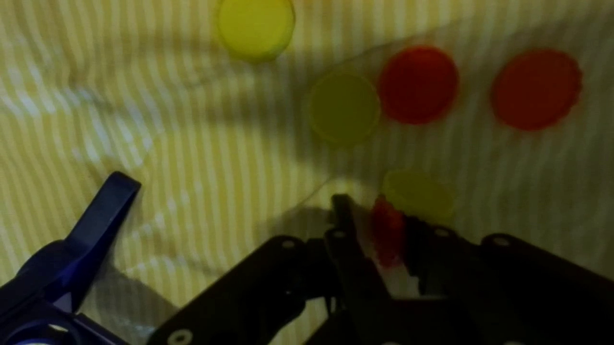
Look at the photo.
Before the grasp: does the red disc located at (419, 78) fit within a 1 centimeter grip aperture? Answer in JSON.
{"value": false}
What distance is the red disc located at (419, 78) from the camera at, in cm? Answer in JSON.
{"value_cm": 14.6}
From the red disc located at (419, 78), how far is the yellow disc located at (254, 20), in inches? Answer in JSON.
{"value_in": 2.8}
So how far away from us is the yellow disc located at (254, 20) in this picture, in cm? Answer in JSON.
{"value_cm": 14.0}
